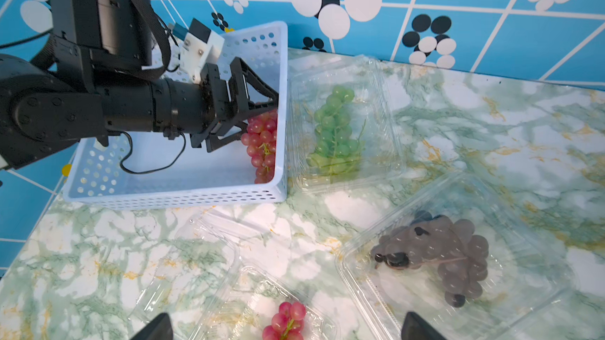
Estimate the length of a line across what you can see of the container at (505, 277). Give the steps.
Actual size ≈ 21.1 cm
Edge pixels: (371, 329), (521, 221)
Size in pixels = sqrt((521 - 371)^2 + (329 - 221)^2) = 185 px
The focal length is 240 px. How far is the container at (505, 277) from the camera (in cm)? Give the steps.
Distance from the camera = focal length * actual size / size in pixels = 240 * 21.1 / 185 = 27.4 cm
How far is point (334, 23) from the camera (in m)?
0.401
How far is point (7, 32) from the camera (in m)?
0.398
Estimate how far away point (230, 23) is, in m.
0.492
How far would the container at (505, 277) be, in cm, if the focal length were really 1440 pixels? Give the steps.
Distance from the camera = focal length * actual size / size in pixels = 1440 * 21.1 / 185 = 164.2 cm
